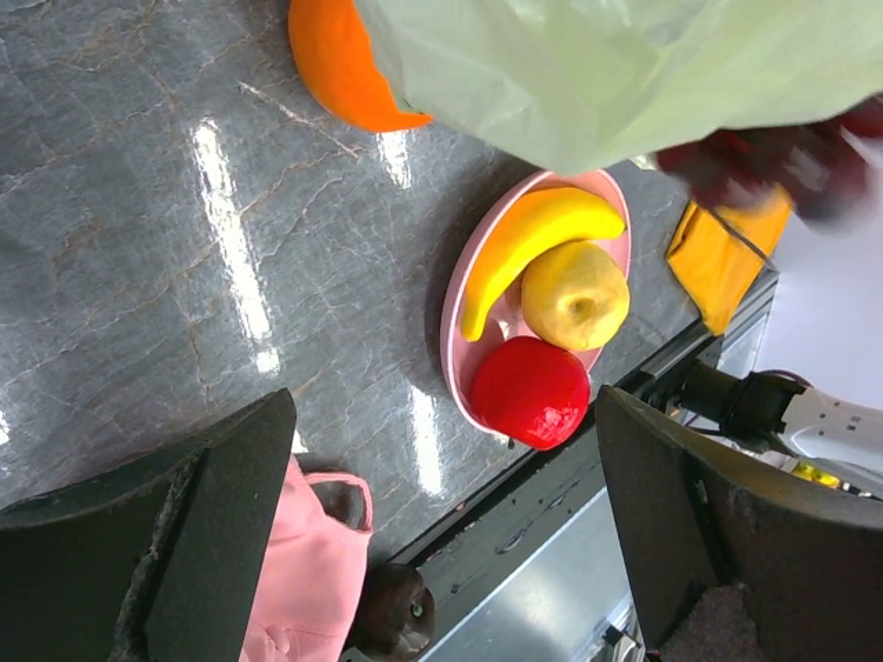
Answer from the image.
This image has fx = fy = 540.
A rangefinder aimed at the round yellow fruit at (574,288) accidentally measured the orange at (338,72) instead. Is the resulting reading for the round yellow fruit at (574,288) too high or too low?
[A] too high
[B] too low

[B]

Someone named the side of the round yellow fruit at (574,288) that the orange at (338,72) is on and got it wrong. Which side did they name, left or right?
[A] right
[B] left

[A]

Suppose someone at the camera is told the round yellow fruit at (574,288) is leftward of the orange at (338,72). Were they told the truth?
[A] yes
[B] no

[B]

